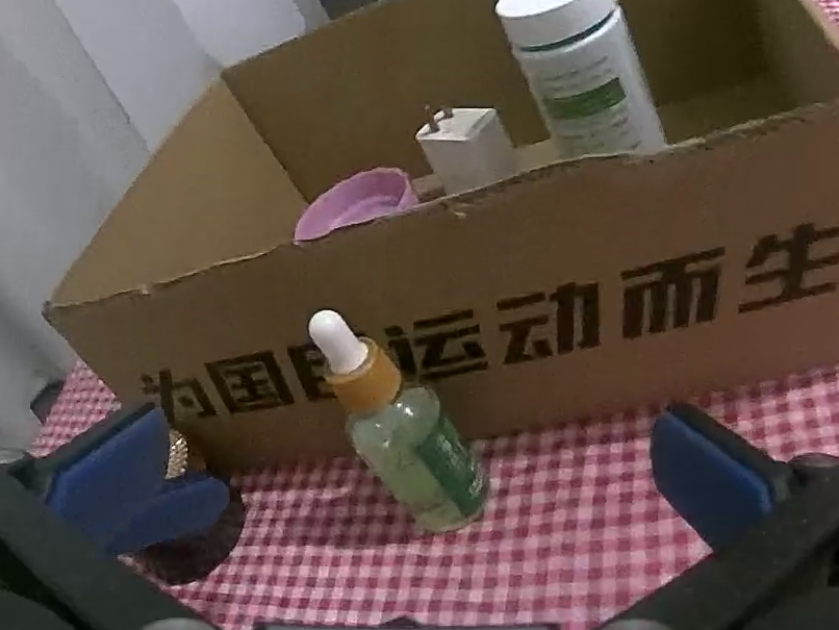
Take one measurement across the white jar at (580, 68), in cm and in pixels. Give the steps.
True size ~ 5.1 cm
Endpoints: (528, 89), (634, 48)
Apparent size = sqrt((634 - 528)**2 + (89 - 48)**2) = 114 px
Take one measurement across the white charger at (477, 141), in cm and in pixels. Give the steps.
True size ~ 4.4 cm
Endpoints: (430, 165), (505, 129)
Apparent size = sqrt((505 - 430)**2 + (165 - 129)**2) = 83 px
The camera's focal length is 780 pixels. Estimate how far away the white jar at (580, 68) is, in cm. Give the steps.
Distance = focal length * true size / apparent size = 780 * 5.1 / 114 = 34.9 cm
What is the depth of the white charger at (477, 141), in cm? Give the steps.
Distance = focal length * true size / apparent size = 780 * 4.4 / 83 = 41.3 cm
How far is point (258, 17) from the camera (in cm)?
177.2
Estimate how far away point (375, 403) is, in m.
0.234
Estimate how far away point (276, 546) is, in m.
0.294
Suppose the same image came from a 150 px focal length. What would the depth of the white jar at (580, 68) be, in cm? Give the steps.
Distance = focal length * true size / apparent size = 150 * 5.1 / 114 = 6.7 cm
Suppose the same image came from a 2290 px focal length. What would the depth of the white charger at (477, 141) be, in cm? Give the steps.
Distance = focal length * true size / apparent size = 2290 * 4.4 / 83 = 121.4 cm
